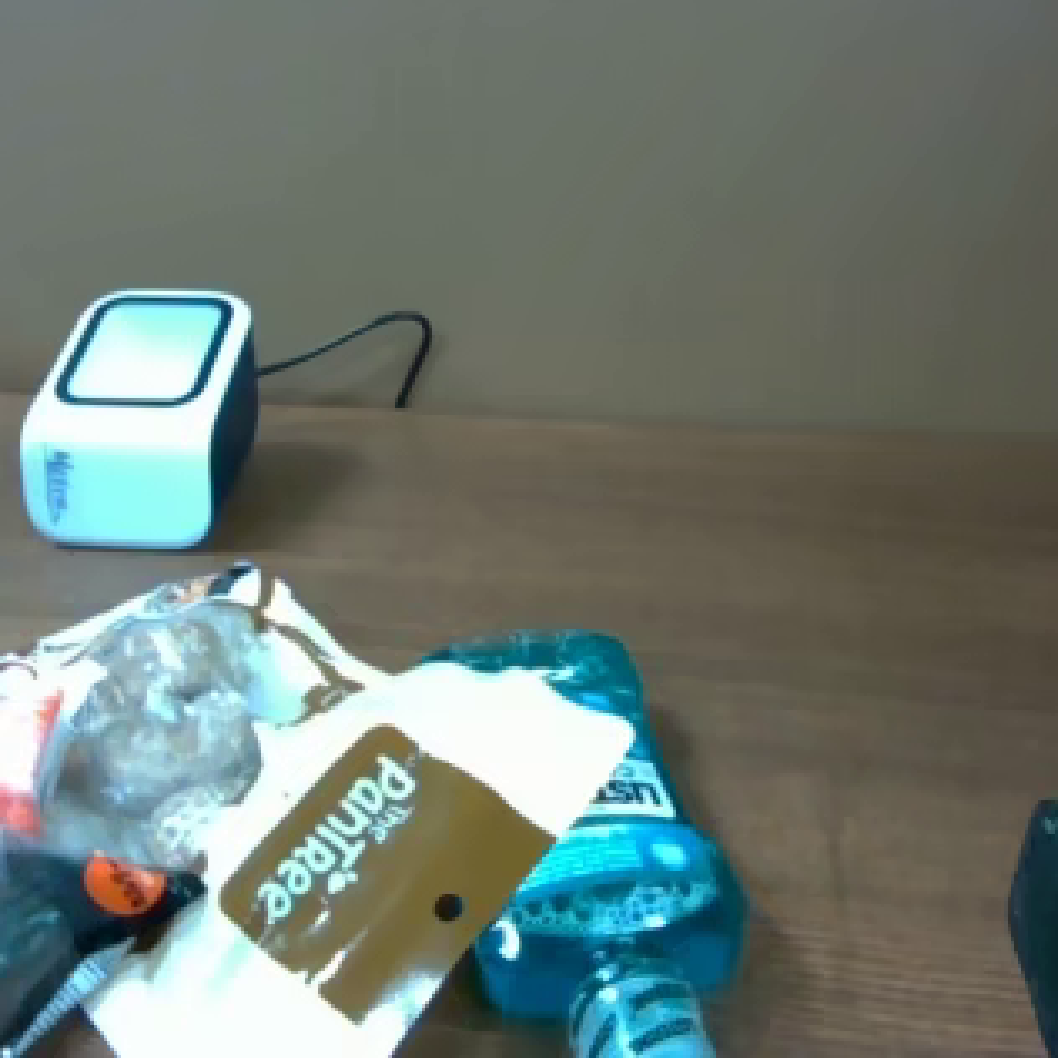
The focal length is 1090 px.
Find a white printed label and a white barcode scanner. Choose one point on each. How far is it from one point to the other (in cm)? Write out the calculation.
White printed label: at (631, 795), depth ≈ 30.6 cm
White barcode scanner: at (142, 420), depth ≈ 48.4 cm
Difference in the image plane ≈ 22.4 cm
Depth difference = 48.4 - 30.6 = 17.8 cm
Distance = √(difference in the image plane² + depth difference²) = √(22.4² + 17.8²) = 28.6 cm
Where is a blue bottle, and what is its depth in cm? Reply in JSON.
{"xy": [604, 952], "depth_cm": 26.8}
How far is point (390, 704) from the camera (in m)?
0.34
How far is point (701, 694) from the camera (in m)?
0.41
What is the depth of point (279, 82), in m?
0.57
